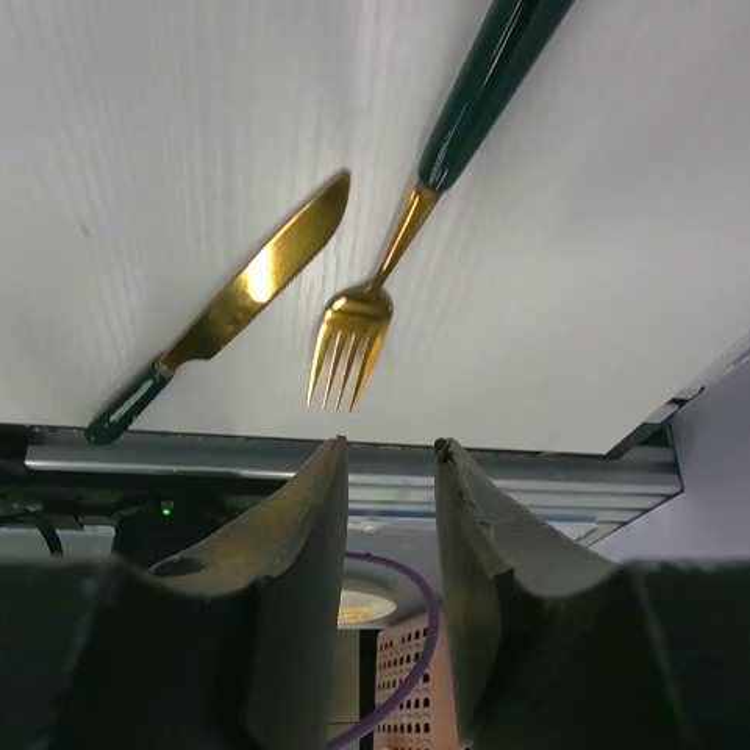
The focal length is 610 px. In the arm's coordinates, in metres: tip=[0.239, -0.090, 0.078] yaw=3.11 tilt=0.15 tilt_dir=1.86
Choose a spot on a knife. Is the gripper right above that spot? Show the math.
Knife: pixel (307, 233)
Where the gripper would land: (380, 241)
Gap right in the picture: about -0.021 m
Gap up in the picture: about 0.005 m
Picture right, in the arm's axes = (cos(yaw), sin(yaw)) = (cos(3.11), sin(3.11)) = (-1.000, 0.032)
Picture up, in the arm's axes = (-sin(yaw), cos(yaw)) = (-0.032, -1.000)
Move = gap right * picture right + gap up * picture up = -0.021 * (-1.000, 0.032) + 0.005 * (-0.032, -1.000) = (0.021, -0.006) m
Goal = tip + move = (0.239, -0.090) + (0.021, -0.006) = (0.260, -0.096) m
Length of the move = sqrt(0.021^2 + (-0.006)^2) = 0.022 m
Lined up (within 0.02 m)? 0.022 >= 0.02, so no
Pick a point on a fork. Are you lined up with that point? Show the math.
Fork: pixel (517, 27)
Where the gripper would land: (380, 241)
Gap right in the picture: about 0.028 m
Gap up in the picture: about 0.071 m
Picture right, in the arm's axes = (cos(yaw), sin(yaw)) = (cos(3.11), sin(3.11)) = (-1.000, 0.032)
Picture up, in the arm's axes = (-sin(yaw), cos(yaw)) = (-0.032, -1.000)
Move = gap right * picture right + gap up * picture up = 0.028 * (-1.000, 0.032) + 0.071 * (-0.032, -1.000) = (-0.030, -0.070) m
Goal = tip + move = (0.239, -0.090) + (-0.030, -0.070) = (0.209, -0.160) m
Length of the move = sqrt((-0.030)^2 + (-0.070)^2) = 0.076 m
Lined up (within 0.02 m)? 0.076 >= 0.02, so no
